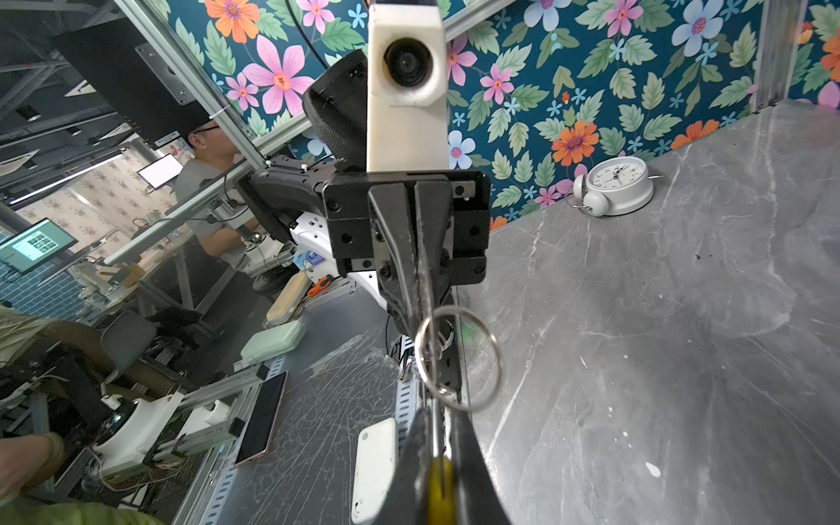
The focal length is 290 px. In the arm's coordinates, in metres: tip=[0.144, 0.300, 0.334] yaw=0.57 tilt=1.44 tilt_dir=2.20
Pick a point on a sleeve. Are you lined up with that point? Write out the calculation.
Sleeve: at (440, 488)
Spot straight below the gripper: (437, 421)
Error right in the picture ≈ 0.009 m
Error up in the picture ≈ -0.023 m
Picture right, in the arm's axes = (cos(yaw), sin(yaw)) = (cos(0.57), sin(0.57)) = (0.842, 0.540)
Picture up, in the arm's axes = (-sin(yaw), cos(yaw)) = (-0.540, 0.842)
Move = error right × picture right + error up × picture up = 0.009 × (0.842, 0.540) + (-0.023) × (-0.540, 0.842) = (0.020, -0.015) m
New position = tip + move = (0.144, 0.300) + (0.020, -0.015) = (0.164, 0.285) m
Distance to move = √(0.020² + (-0.015)²) = 0.025 m
Lined up (within 0.02 m)? 0.025 ≥ 0.02, so no
